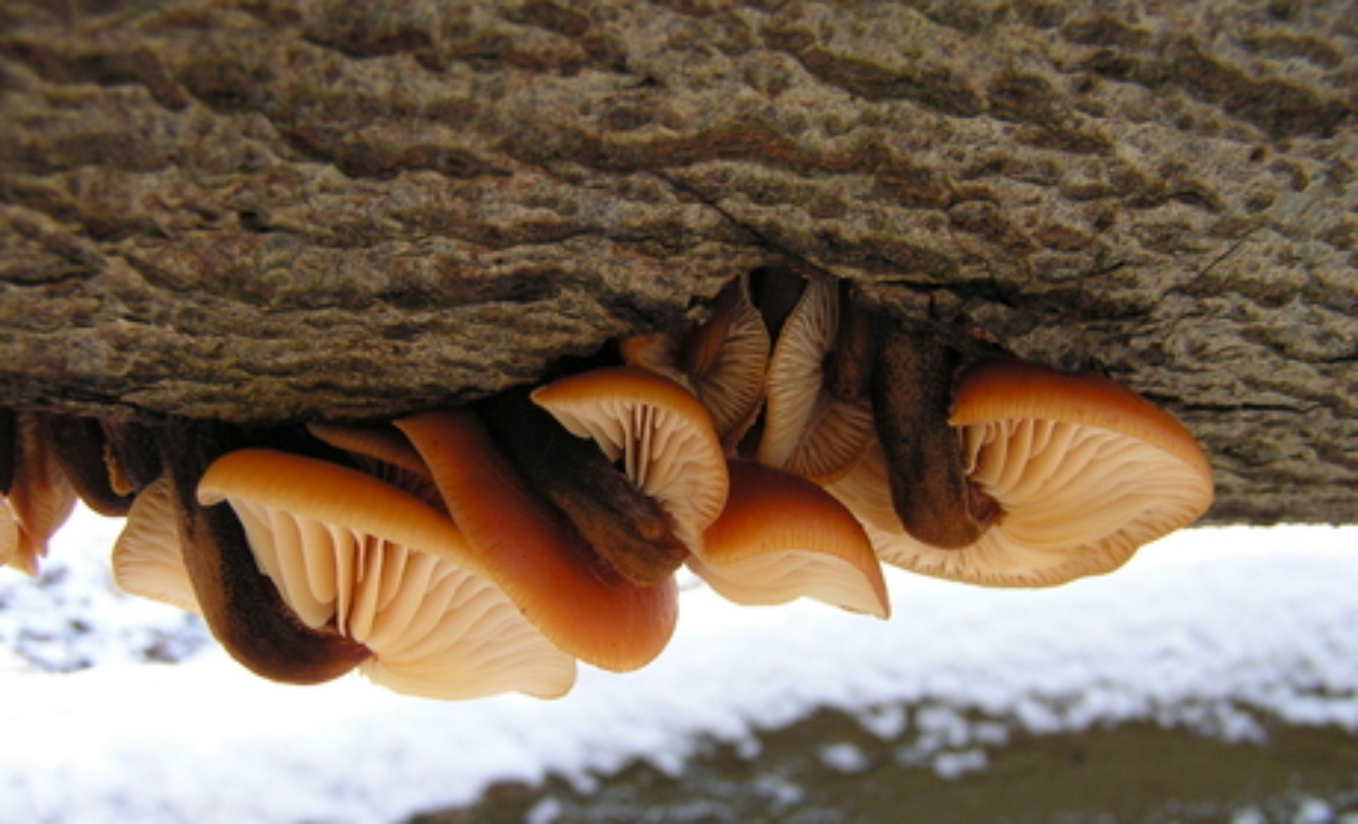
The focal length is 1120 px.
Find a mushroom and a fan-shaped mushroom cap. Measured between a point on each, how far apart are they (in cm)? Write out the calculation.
Mushroom: pixel (385, 577), depth ≈ 11.5 cm
Fan-shaped mushroom cap: pixel (1052, 479), depth ≈ 12.1 cm
Gap across the image ≈ 7.1 cm
Depth gap = 12.1 - 11.5 = 0.6 cm
Straight-line distance = √(gap across the image² + depth gap²) = √(7.1² + 0.6²) = 7.1 cm
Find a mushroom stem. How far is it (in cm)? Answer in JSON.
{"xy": [240, 574], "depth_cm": 11.5}
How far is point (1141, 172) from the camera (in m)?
0.100
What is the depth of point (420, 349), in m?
0.104
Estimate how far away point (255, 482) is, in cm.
10.0
